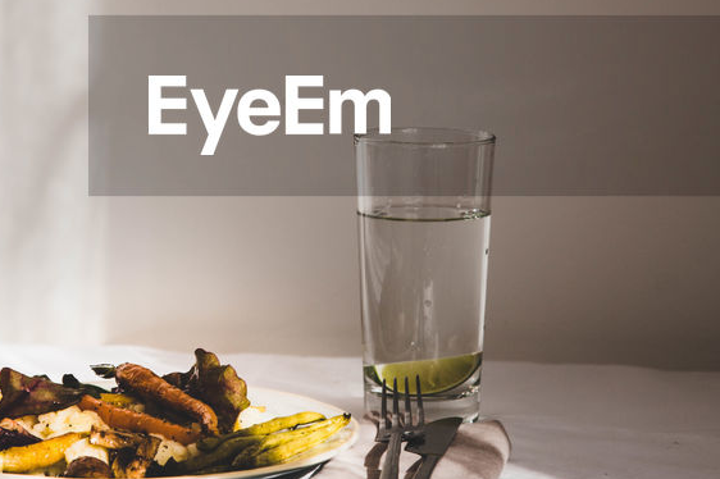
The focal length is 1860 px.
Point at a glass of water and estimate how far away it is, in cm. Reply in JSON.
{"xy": [424, 263], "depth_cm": 110.1}
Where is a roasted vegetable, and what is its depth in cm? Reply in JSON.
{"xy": [162, 396], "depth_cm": 102.4}
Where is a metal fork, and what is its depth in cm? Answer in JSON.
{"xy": [395, 439], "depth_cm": 98.1}
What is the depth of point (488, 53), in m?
1.445
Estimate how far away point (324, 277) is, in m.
1.478
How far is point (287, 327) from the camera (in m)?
1.483
